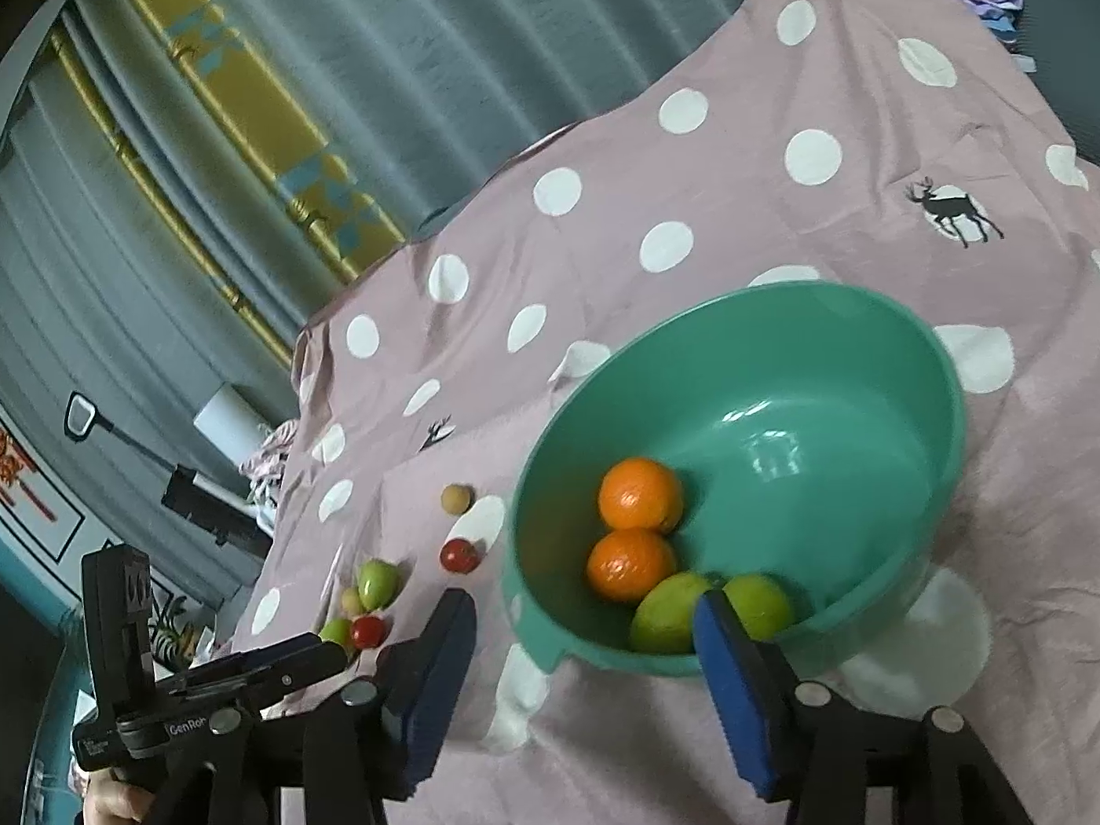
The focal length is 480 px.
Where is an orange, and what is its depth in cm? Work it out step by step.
Position in the image: (640, 494)
Edges: (599, 491), (682, 497)
Span in pixels = √((682 - 599)² + (497 - 491)²) = 83 px
Physical span ≈ 4.4 cm
Distance = focal length × physical span / span in pixels = 480 × 4.4 / 83 = 25.4 cm
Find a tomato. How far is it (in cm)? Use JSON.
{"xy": [461, 559], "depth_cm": 33.9}
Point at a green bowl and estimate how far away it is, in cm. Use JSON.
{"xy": [805, 413], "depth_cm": 24.9}
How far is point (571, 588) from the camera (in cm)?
22.7
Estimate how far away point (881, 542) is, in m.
0.186
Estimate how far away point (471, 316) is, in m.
0.647
